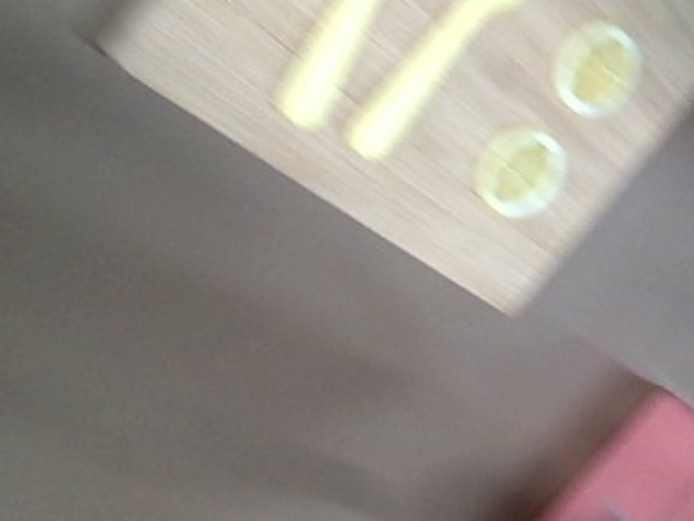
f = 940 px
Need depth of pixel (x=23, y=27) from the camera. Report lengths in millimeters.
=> 424 mm
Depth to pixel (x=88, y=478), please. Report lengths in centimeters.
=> 58 cm
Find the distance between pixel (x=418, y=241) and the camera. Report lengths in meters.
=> 0.59 m
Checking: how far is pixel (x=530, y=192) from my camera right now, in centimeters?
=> 61 cm
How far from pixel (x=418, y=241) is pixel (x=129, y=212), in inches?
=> 7 in
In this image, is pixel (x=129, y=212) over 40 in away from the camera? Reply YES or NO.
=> NO
